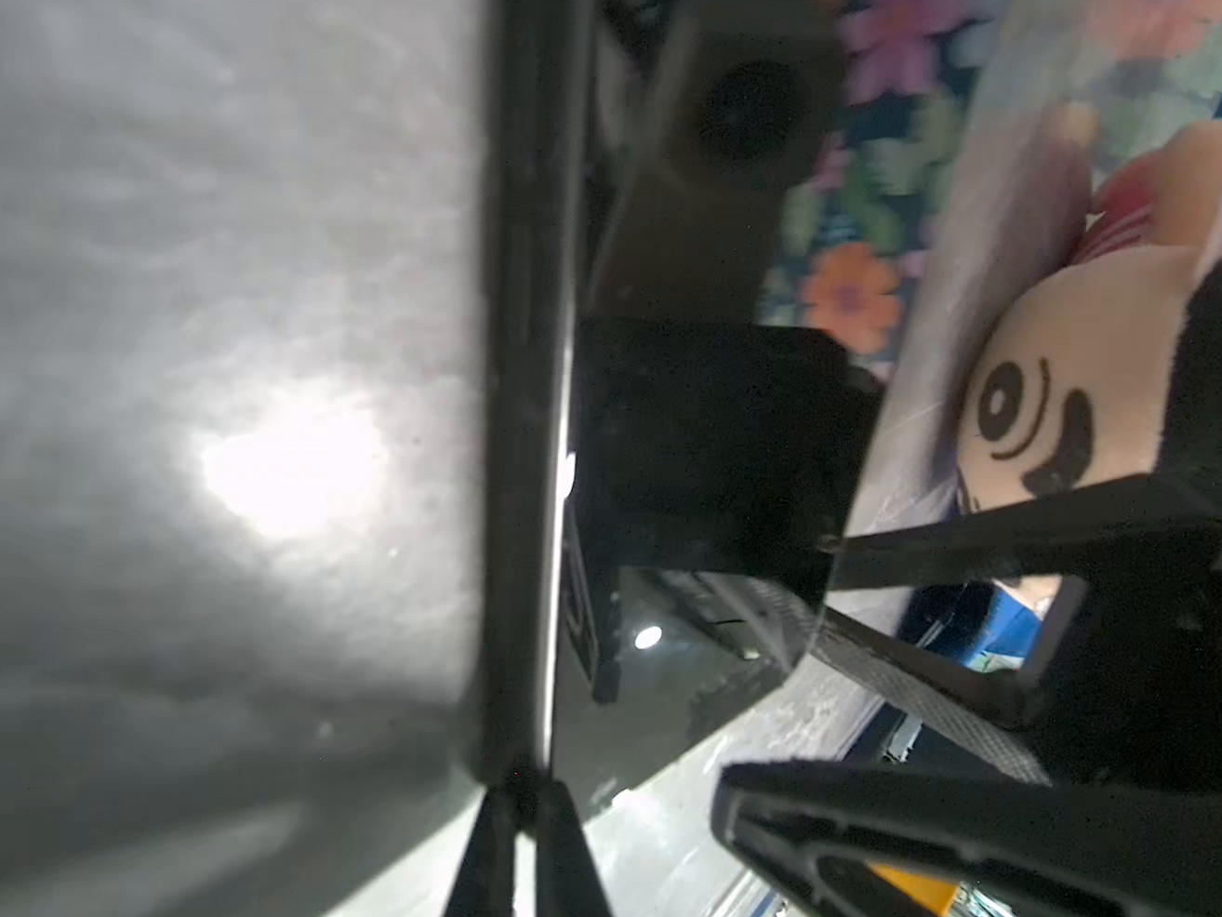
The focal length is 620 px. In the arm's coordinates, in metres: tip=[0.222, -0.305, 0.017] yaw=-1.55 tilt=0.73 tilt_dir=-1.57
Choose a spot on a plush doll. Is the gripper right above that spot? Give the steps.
Plush doll: pixel (1188, 357)
Where the gripper would land: (484, 778)
Offset right in the picture ~ 0.177 m
Offset up in the picture ~ 0.040 m
Picture right, in the arm's axes = (cos(yaw), sin(yaw)) = (cos(-1.55), sin(-1.55)) = (0.021, -1.000)
Picture up, in the arm's axes = (-sin(yaw), cos(yaw)) = (1.000, 0.021)
Move = offset right * picture right + offset up * picture up = 0.177 * (0.021, -1.000) + 0.040 * (1.000, 0.021) = (0.044, -0.176) m
Target = tip + move = (0.222, -0.305) + (0.044, -0.176) = (0.266, -0.481) m
Distance to move = sqrt(0.044**2 + (-0.176)**2) = 0.181 m
Lined up (within 0.02 m)? 0.181 >= 0.02, so no
